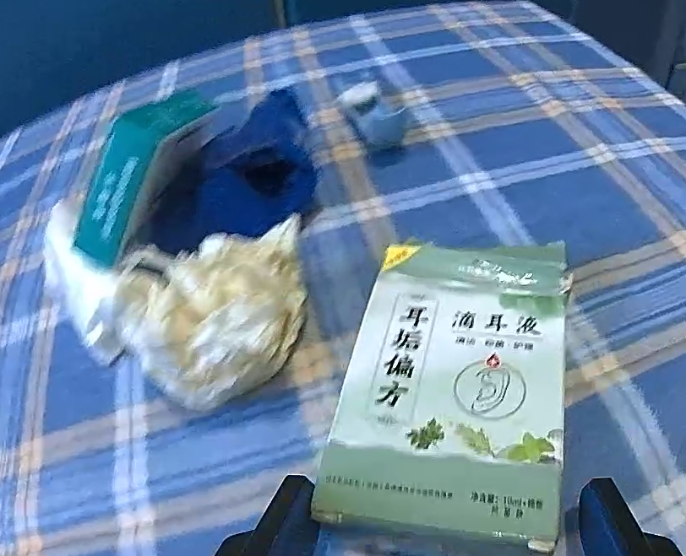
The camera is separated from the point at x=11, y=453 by 164 millimeters.
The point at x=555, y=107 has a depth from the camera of 261 millimeters.
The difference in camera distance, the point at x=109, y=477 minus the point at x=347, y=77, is -163 millimeters.
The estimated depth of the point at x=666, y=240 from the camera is 181 millimeters.
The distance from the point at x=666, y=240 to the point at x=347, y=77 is 215 millimeters.
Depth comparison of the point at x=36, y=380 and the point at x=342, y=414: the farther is the point at x=36, y=380.
